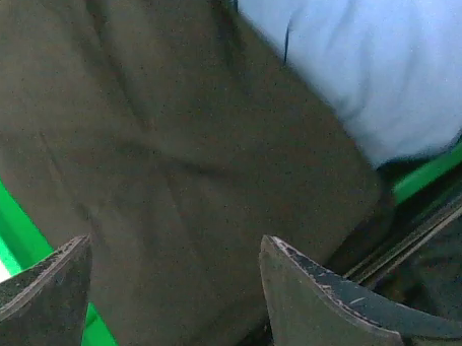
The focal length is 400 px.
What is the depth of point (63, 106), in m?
0.263
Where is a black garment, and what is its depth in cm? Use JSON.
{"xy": [140, 122], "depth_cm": 25.7}
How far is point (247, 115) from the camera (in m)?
0.243
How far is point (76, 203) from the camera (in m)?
0.270
